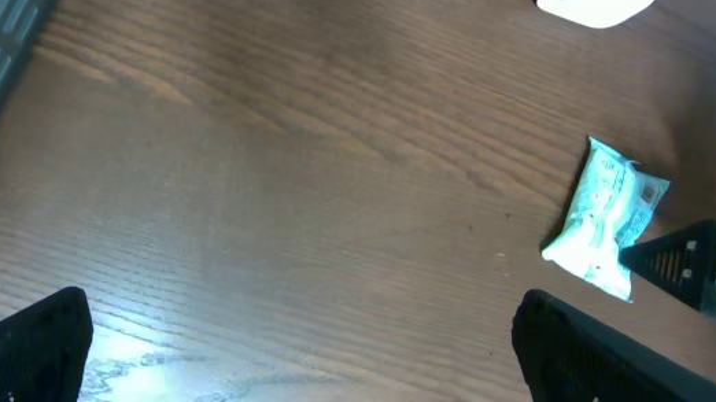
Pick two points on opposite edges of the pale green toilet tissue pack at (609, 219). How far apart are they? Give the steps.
True size ~ 12.4 cm
Endpoints: (584, 278), (633, 163)
Apparent size = sqrt((633 - 584)**2 + (278 - 163)**2) = 125 px
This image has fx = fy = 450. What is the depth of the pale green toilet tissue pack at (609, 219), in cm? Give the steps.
Distance from the camera = focal length * true size / apparent size = 450 * 12.4 / 125 = 44.6 cm
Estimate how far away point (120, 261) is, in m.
0.330
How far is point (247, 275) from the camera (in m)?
0.350
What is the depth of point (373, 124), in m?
0.383
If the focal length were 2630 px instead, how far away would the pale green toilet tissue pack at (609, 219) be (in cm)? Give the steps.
Distance from the camera = focal length * true size / apparent size = 2630 * 12.4 / 125 = 260.9 cm
